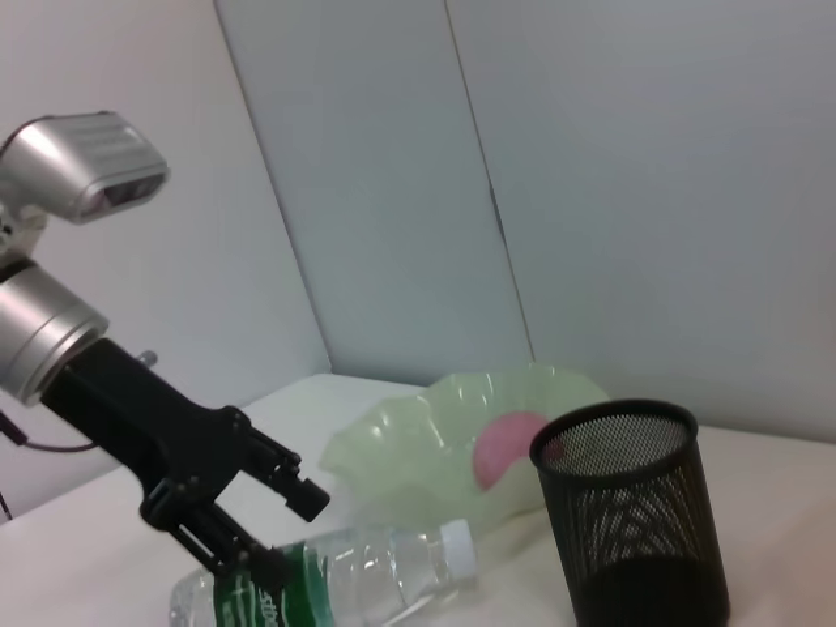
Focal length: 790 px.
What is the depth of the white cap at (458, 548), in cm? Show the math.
Physical size ≈ 3.3 cm
Endpoints: (453, 522), (465, 579)
Apparent size = √((465 − 453)² + (579 − 522)²) = 58 px
Depth = focal length × physical size / apparent size = 790 × 3.3 / 58 = 44.9 cm
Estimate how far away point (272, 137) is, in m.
0.95
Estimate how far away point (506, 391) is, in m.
0.68
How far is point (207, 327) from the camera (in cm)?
94.2
